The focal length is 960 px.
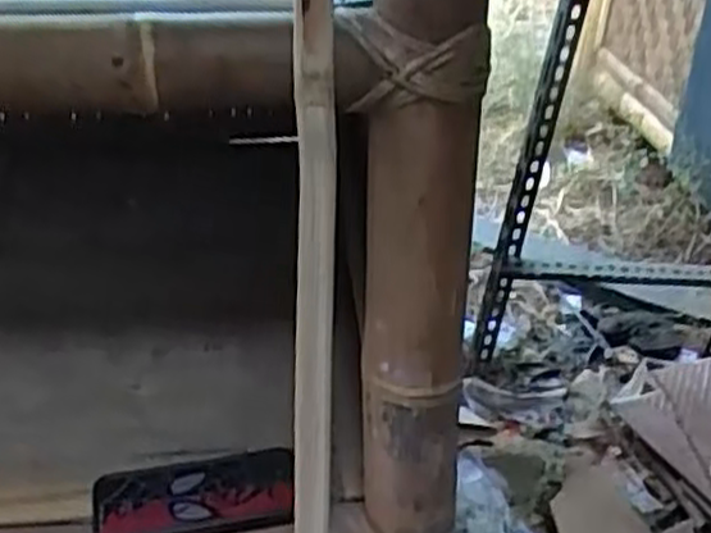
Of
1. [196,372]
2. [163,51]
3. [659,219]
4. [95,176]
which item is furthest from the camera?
[659,219]

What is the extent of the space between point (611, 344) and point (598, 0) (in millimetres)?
1028

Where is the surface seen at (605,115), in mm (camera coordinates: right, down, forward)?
(564, -340, 2146)

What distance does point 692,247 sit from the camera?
1.72 metres

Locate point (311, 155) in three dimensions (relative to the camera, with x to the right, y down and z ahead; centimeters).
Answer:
(-2.6, -6.8, 59.5)

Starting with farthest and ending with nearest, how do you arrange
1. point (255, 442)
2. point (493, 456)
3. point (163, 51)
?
1. point (493, 456)
2. point (255, 442)
3. point (163, 51)

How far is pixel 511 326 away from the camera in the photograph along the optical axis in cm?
158.6

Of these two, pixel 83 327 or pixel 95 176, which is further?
pixel 95 176

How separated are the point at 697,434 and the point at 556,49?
556 mm

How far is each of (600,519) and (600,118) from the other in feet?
4.03

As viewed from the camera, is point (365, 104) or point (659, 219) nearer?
point (365, 104)

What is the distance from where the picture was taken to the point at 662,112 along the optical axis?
2.03 metres

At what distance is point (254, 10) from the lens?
640 mm

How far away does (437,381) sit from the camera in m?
0.72

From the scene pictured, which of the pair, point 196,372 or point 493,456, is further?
point 493,456

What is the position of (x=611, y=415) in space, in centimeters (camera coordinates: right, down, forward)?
(35.7, 20.8, 132.0)

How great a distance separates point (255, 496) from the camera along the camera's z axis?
2.612 ft

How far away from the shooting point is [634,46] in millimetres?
2324

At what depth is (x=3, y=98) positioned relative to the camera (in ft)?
1.96

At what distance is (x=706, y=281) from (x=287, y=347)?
687 mm

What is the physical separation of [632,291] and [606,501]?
48.7 centimetres

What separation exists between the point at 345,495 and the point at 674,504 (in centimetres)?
54.9

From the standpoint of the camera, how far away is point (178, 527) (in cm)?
77.4
